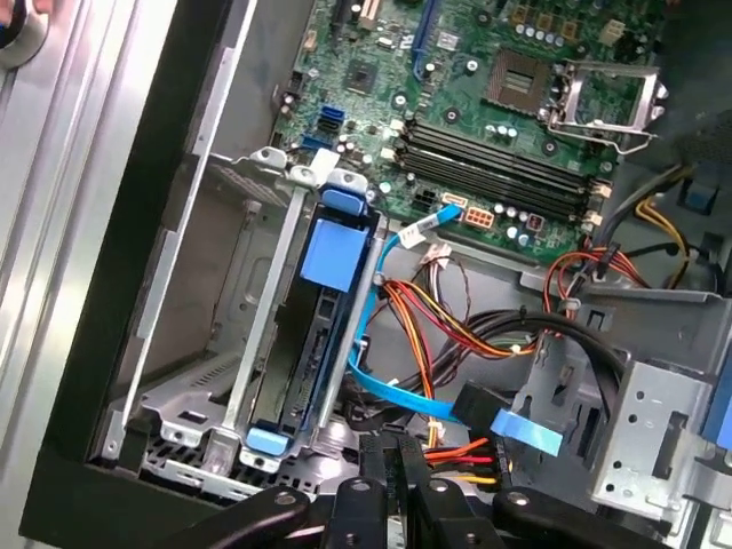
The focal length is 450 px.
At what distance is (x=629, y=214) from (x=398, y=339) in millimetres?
198

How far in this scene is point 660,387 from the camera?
0.605 feet

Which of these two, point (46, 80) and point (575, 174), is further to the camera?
point (46, 80)

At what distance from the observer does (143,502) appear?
0.176 meters

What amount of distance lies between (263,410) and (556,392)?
19.1 cm

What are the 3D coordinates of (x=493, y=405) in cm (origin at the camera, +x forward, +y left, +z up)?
(16.1, -4.5, -4.4)

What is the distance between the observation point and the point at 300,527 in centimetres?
10.1

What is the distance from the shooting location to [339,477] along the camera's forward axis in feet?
0.699

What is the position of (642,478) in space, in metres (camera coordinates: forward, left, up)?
(0.185, -0.114, -0.082)

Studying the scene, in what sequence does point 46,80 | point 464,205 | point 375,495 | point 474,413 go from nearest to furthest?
1. point 375,495
2. point 474,413
3. point 464,205
4. point 46,80

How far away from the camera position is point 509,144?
32.9cm

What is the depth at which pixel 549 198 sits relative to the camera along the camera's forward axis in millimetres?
323

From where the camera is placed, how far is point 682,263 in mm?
286

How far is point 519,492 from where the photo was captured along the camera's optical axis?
11.0cm

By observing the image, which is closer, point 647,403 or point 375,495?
point 375,495

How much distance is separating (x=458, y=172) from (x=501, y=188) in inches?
1.30

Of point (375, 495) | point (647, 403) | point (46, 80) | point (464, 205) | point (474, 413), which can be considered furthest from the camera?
point (46, 80)

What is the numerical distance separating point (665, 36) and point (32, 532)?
1.546 feet

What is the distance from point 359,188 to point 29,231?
0.307m

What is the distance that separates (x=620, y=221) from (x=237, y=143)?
267 mm

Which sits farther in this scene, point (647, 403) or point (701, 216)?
point (701, 216)

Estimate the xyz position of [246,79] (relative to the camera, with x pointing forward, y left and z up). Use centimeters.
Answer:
(26.2, 7.0, 11.7)

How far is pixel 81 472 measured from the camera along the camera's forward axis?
0.575ft
